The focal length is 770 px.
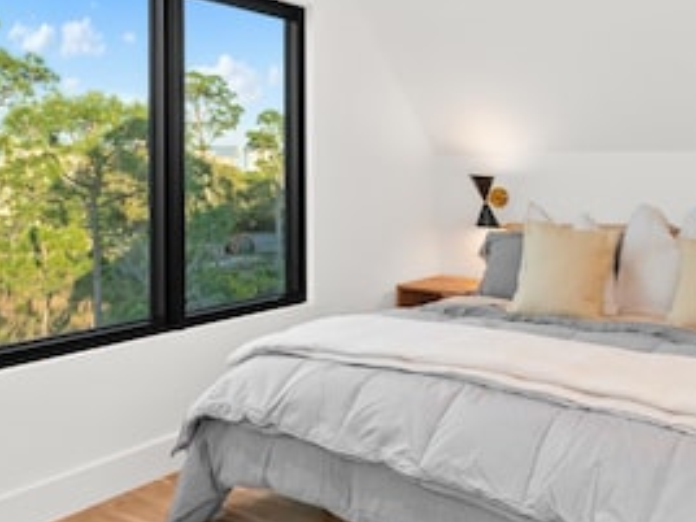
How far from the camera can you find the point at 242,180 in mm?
3832

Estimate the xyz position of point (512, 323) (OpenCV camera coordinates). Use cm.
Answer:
(68, 25, 313)

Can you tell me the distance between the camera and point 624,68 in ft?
12.0

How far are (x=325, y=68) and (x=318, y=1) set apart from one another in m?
0.35

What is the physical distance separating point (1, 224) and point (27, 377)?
0.55 meters

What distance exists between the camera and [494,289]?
3.74 m

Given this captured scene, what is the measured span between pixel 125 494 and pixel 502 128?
105 inches

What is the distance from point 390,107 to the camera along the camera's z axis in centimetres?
447

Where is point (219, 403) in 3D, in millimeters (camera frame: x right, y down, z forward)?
(-405, 455, 2694)

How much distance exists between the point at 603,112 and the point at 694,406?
7.74 feet

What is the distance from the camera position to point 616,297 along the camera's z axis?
3.43 metres

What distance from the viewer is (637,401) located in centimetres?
203

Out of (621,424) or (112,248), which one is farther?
(112,248)

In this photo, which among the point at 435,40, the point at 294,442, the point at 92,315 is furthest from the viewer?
the point at 435,40

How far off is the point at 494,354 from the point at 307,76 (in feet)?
6.78

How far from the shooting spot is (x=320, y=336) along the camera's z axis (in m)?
2.80

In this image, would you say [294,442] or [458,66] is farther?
[458,66]

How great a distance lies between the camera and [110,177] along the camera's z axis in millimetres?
3307

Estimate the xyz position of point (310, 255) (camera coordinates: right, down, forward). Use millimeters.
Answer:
(-175, -41, 4070)

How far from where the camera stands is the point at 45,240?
3125 mm

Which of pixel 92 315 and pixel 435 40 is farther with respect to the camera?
pixel 435 40

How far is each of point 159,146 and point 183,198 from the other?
9.8 inches

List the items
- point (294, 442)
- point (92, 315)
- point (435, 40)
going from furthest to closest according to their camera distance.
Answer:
point (435, 40) > point (92, 315) > point (294, 442)
